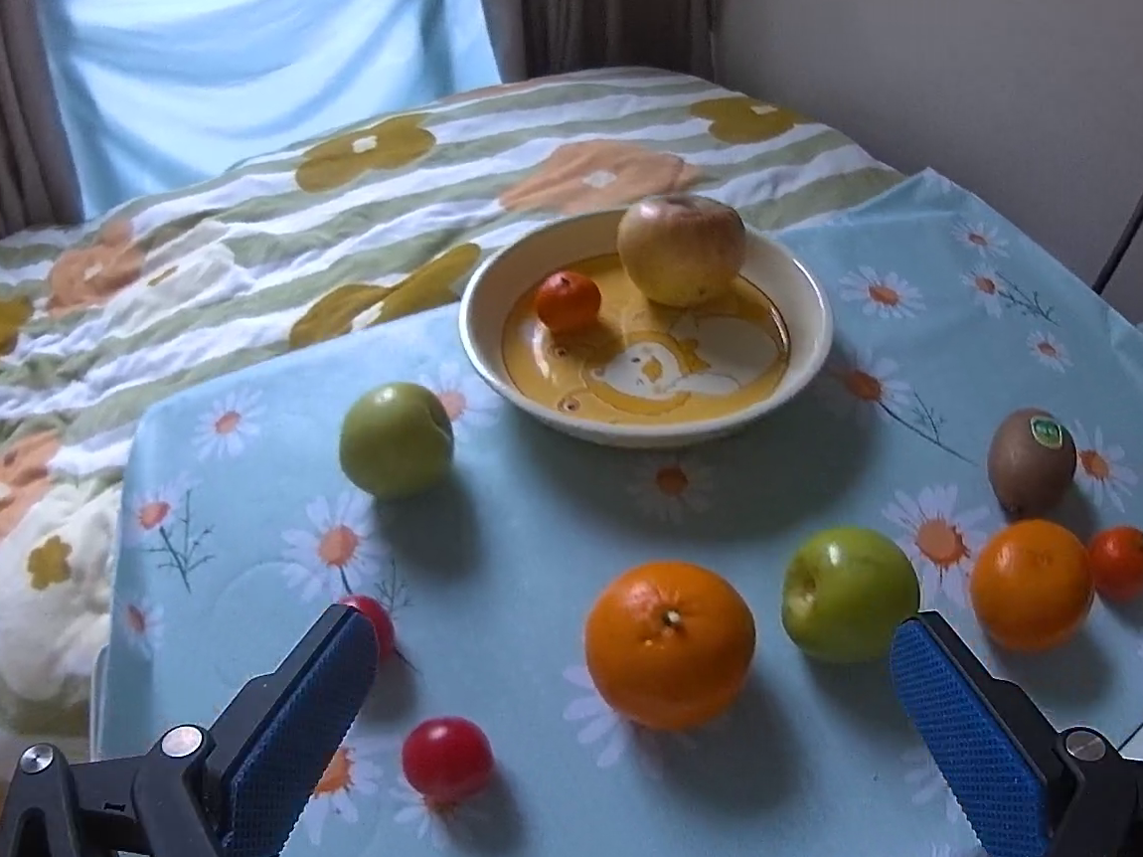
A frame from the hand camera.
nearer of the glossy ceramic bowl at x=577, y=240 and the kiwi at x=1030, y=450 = kiwi
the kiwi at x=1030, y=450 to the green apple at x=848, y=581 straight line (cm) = 13.7
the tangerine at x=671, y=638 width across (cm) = 5.8
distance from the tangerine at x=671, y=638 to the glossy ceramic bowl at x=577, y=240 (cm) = 27.8
